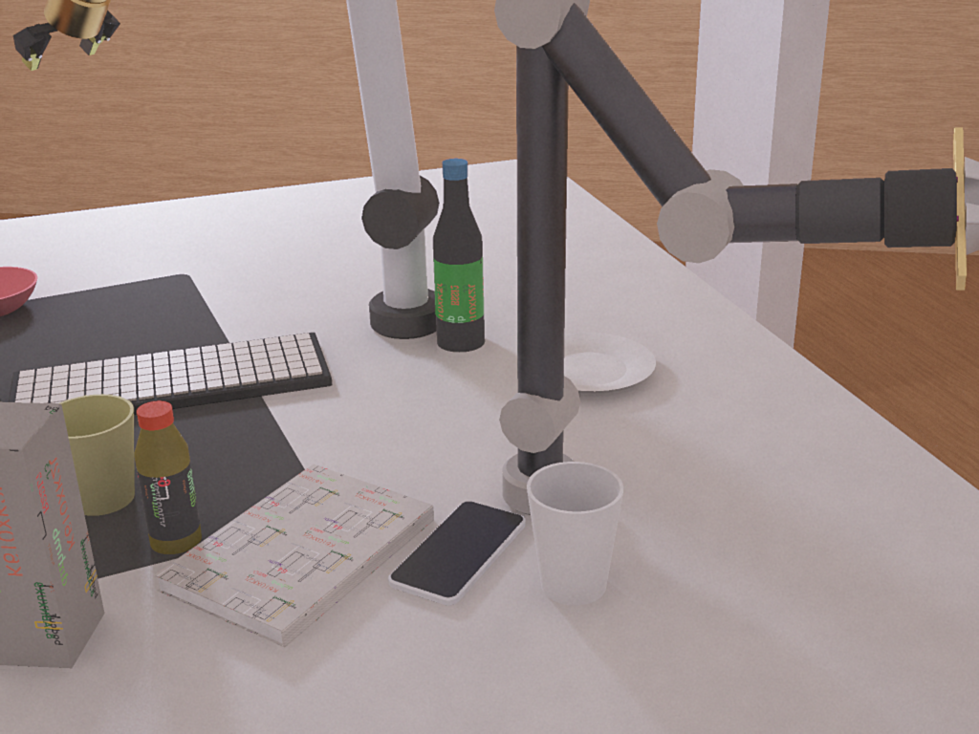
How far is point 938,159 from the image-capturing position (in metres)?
3.941

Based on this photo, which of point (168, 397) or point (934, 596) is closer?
point (934, 596)

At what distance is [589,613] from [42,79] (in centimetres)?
400.4

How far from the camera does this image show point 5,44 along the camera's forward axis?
434.7cm

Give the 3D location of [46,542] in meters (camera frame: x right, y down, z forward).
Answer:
(-0.336, 0.133, 0.902)

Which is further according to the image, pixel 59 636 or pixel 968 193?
pixel 59 636

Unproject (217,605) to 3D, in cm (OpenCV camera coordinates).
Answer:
(-22.9, 20.1, 100.3)

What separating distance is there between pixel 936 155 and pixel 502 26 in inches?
132.41

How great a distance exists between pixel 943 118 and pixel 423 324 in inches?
116.45

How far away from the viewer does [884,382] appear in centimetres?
324.2

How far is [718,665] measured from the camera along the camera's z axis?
0.941m

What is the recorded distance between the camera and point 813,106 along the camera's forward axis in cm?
275.5

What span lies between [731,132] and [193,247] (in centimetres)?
158.7

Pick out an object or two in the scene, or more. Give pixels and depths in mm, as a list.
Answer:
- bottle (458, 266): 1405 mm
- cup (101, 450): 1112 mm

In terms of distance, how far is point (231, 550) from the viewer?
106.4 cm

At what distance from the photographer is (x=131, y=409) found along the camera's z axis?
3.751ft

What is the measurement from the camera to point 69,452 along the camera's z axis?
0.939m

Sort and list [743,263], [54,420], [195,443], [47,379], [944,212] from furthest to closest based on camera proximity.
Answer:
[743,263], [47,379], [195,443], [54,420], [944,212]
